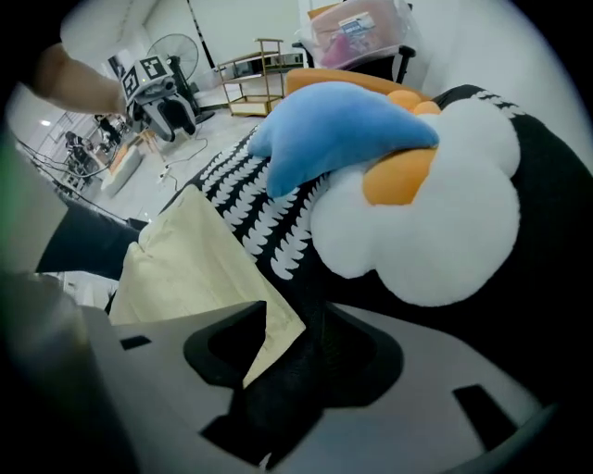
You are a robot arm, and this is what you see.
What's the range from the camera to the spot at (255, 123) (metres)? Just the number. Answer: 1.40
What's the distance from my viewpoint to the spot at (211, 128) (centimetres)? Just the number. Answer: 149
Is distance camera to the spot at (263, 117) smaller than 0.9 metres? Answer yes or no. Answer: No.
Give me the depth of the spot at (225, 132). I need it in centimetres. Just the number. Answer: 136
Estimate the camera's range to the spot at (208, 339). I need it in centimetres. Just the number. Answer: 4
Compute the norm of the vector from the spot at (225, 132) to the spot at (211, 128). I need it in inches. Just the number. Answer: 17
